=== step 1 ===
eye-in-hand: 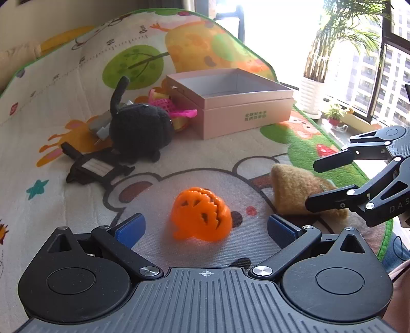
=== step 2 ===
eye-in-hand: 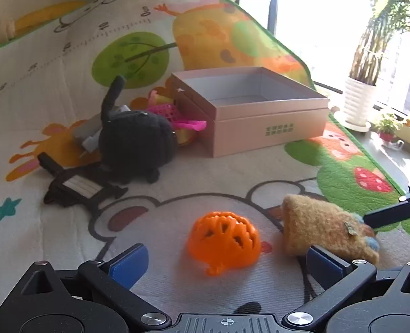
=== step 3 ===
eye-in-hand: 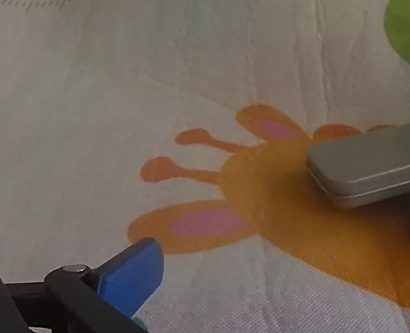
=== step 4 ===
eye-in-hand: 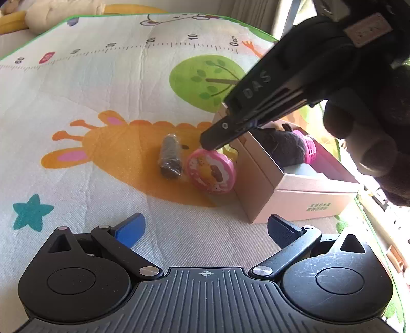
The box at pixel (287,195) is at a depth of 17.7 cm.
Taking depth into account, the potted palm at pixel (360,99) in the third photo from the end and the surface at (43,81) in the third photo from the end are 192.6 cm apart.
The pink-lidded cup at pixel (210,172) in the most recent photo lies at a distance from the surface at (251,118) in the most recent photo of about 9.8 cm.
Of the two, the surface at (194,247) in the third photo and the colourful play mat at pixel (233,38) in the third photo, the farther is the colourful play mat at pixel (233,38) in the third photo.
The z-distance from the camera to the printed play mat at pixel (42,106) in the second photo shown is 43.2 cm.
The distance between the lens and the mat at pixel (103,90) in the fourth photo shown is 31.3 cm.
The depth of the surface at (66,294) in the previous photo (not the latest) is 9.0 cm.
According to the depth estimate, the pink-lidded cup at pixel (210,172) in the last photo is 19.5 cm from the camera.
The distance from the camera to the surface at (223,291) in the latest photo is 5.0 cm.
